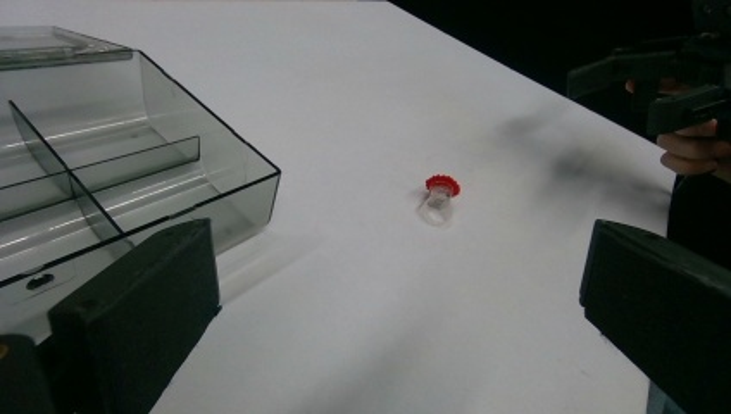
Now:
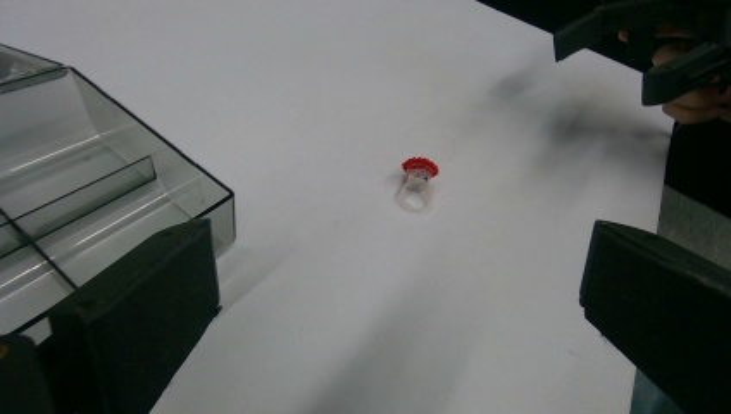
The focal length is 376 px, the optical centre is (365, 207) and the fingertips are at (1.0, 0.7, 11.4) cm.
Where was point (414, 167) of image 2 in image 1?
[437, 184]
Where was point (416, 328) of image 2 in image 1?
[434, 331]
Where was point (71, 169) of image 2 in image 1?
[116, 144]
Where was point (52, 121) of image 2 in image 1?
[107, 100]
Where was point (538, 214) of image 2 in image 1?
[546, 242]
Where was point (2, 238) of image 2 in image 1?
[51, 188]
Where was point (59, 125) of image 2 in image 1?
[112, 105]
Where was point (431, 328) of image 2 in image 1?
[448, 333]
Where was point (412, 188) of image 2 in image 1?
[434, 205]
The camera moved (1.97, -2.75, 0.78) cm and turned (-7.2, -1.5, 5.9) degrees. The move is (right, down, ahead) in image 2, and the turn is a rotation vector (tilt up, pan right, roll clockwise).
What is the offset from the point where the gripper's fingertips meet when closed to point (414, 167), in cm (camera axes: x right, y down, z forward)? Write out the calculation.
In image 1: (437, 184)
Lens distortion: small
Without the rotation = (437, 184) rotated by (7.2, 1.5, -5.9) degrees = (443, 128)
Disparity in y = 128 - 167 = -39 px
Pixels from centre = 128 - 207 = -79 px
Depth = (focal length · move down - pixels from centre · move ahead) / disparity = (376 · (-2.75) - (-79) · 0.78) / (-39) = (-1034 - (-61.62)) / (-39) = -972.38 / (-39) = 24.9 cm
Right of the camera = (x - centre x) · depth / focal length = (414 - 365) · 24.9 / 376 = 3.2 cm
Down from the camera = (y - centre y) · depth / focal length = (167 - 207) · 24.9 / 376 = -2.6 cm
From the fingertips = (right, down, depth) - fingertips = (3.2, -2.6, 24.9) - (1.0, 0.7, 11.4) = (2.2, -3.3, 13.5) cm
Between the fingers? no
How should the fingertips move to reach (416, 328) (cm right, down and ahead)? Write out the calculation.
In image 1: (434, 331)
Lens distortion: small
Without the rotation = (434, 331) rotated by (7.2, 1.5, -5.9) degrees = (452, 273)
Disparity in y = 273 - 328 = -55 px
Pixels from centre = 273 - 207 = 66 px
Depth = (focal length · move down - pixels from centre · move ahead) / disparity = (376 · (-2.75) - 66 · 0.78) / (-55) = (-1034 - 51.48) / (-55) = -1085.48 / (-55) = 19.7 cm
Right of the camera = (x - centre x) · depth / focal length = (416 - 365) · 19.7 / 376 = 2.7 cm
Down from the camera = (y - centre y) · depth / focal length = (328 - 207) · 19.7 / 376 = 6.3 cm
From the fingertips = (right, down, depth) - fingertips = (2.7, 6.3, 19.7) - (1.0, 0.7, 11.4) = (1.7, 5.6, 8.3) cm
Between the fingers? no
